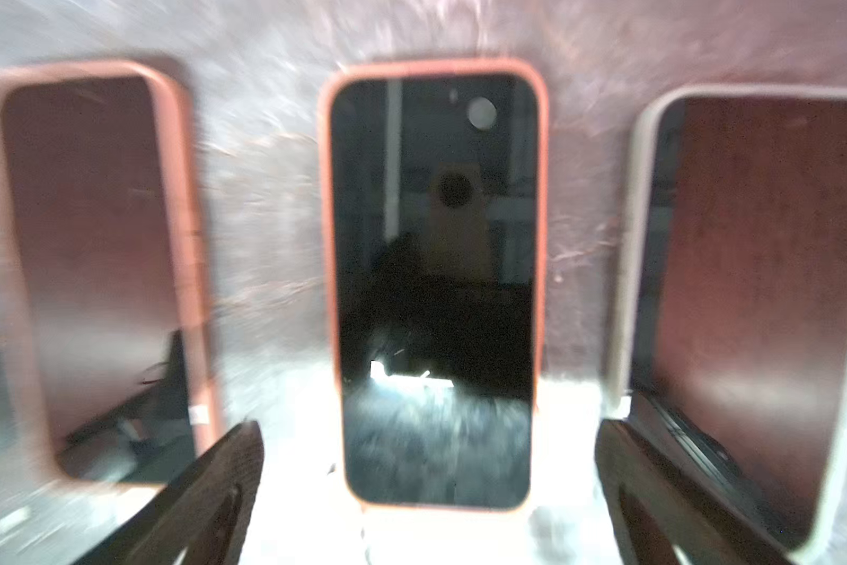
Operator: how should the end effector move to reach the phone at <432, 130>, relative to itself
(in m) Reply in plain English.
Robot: 0.002 m to the right, 0.065 m up and 0.063 m forward to reach the phone at <432, 130>.
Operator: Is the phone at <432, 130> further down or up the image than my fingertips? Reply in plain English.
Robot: The phone at <432, 130> is further up in the image.
